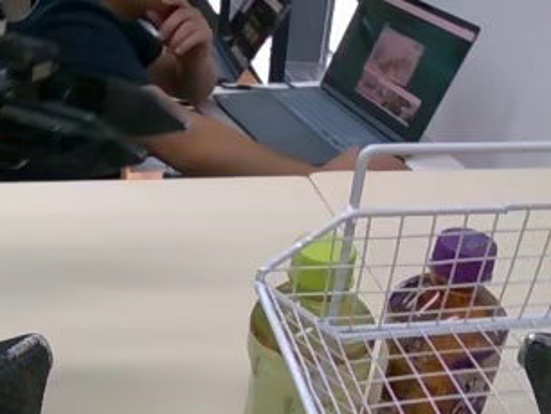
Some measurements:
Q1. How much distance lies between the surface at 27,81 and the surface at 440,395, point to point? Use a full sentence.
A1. Between the surface at 27,81 and the surface at 440,395, the distance is 25.8 centimeters.

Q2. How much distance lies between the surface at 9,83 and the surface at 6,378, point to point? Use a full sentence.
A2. Between the surface at 9,83 and the surface at 6,378, the distance is 29.5 centimeters.

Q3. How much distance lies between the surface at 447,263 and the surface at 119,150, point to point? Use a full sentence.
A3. Between the surface at 447,263 and the surface at 119,150, the distance is 16.5 centimeters.

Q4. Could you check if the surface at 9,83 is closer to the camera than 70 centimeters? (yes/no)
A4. Yes.

